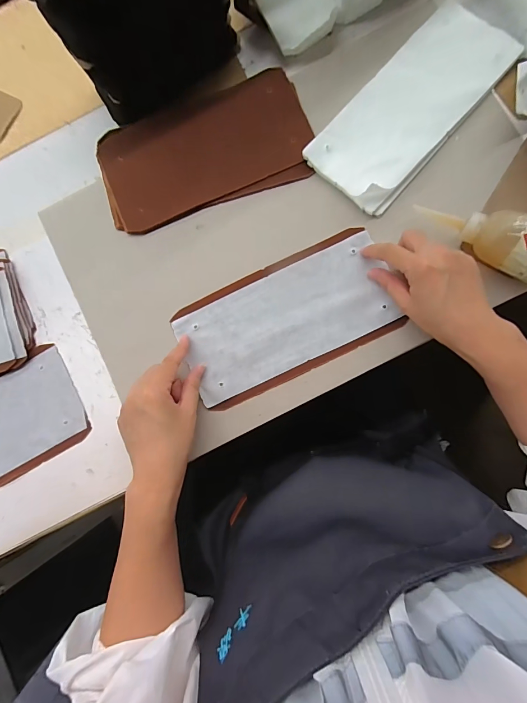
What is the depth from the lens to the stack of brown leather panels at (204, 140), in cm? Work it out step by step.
Opposite edges: (104, 186), (305, 115)
Real span across the line of sight ≈ 26.8 cm
Span in the image = √((305 − 104)² + (186 − 115)²) = 213 px
Focal length ≈ 350 px
Depth = focal length × real span ÷ span in the image = 350 × 26.8 ÷ 213 = 44.0 cm
